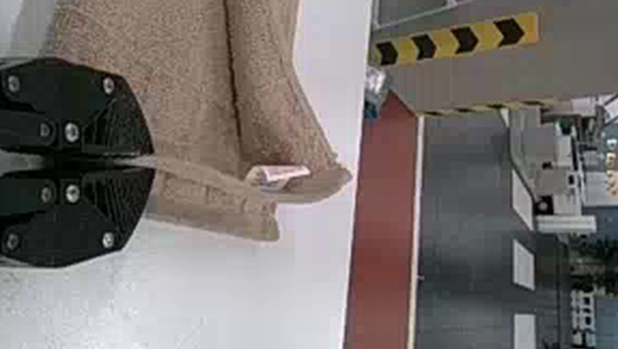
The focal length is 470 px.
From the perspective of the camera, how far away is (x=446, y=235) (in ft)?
11.53

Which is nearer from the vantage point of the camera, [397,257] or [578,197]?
[397,257]

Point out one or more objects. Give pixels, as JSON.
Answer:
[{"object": "small white label", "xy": [278, 173]}]

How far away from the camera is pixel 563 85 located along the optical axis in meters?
2.32

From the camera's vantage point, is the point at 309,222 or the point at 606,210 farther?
the point at 606,210

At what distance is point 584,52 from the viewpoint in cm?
203.0

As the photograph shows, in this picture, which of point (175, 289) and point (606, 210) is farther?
point (606, 210)

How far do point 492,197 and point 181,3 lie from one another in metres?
5.20

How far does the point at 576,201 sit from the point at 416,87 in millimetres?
7083

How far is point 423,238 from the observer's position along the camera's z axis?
10.102ft

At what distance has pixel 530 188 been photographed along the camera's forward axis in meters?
7.59

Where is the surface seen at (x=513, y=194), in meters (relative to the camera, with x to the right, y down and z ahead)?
(2.727, 0.270, 6.226)

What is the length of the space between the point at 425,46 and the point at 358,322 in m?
1.35

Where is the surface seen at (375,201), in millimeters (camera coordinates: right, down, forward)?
(353, 141, 2494)

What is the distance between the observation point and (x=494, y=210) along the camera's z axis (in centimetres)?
505.3

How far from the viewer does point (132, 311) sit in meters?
0.22

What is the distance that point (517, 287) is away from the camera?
6129mm

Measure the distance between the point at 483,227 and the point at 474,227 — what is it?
404 millimetres
